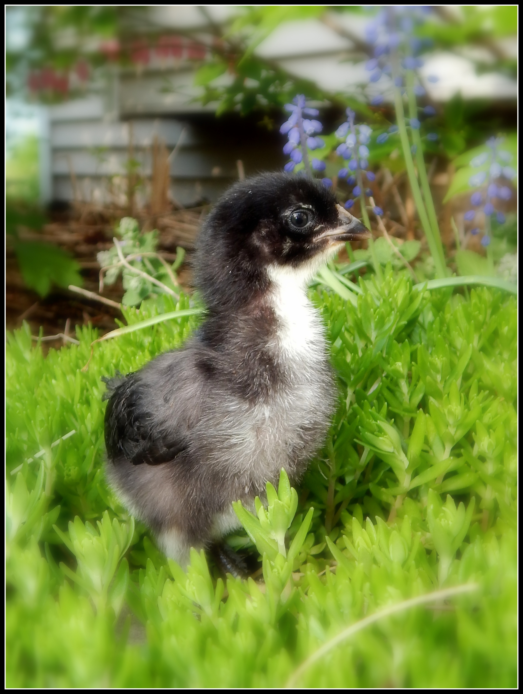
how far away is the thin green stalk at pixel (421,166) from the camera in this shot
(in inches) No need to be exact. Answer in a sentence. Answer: The thin green stalk at pixel (421,166) lies at roughly 15 inches from the camera.
